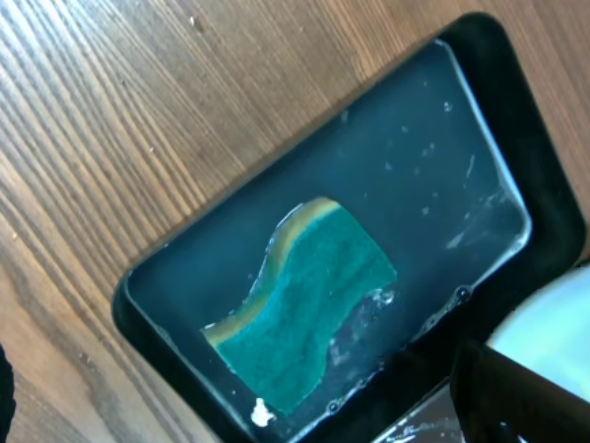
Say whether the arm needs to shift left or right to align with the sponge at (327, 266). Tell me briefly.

My answer: right.

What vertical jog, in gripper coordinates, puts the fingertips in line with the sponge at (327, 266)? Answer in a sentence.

You'd move 73 mm down.

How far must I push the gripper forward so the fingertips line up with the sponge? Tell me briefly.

About 149 mm along the axis.

